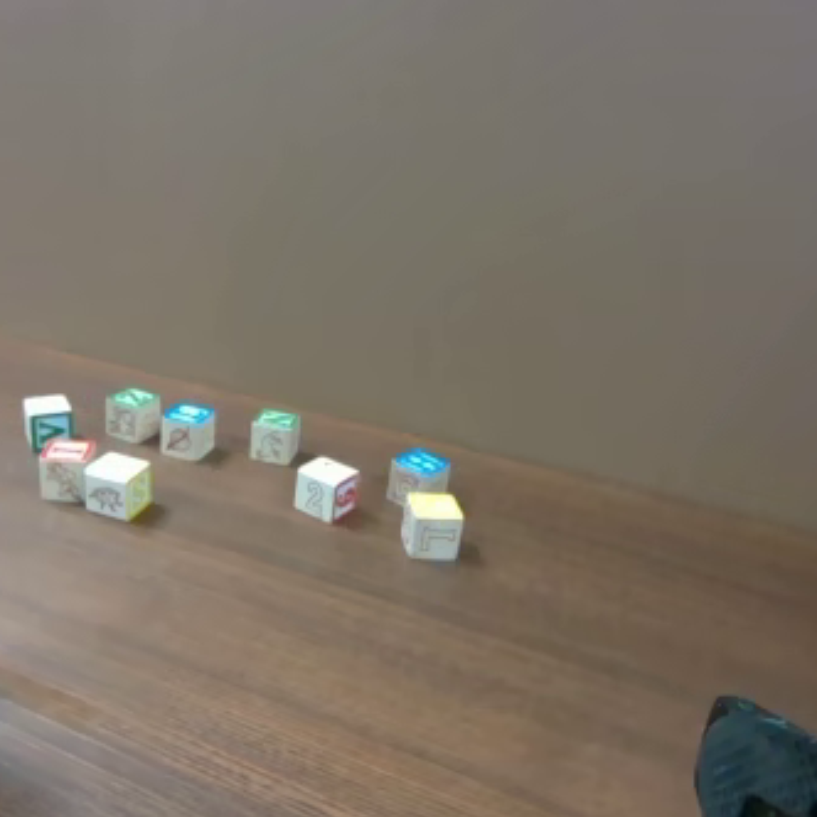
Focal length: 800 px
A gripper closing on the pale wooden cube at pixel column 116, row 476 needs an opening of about 3.9 cm.
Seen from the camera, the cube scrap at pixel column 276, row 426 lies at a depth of 58.3 cm.
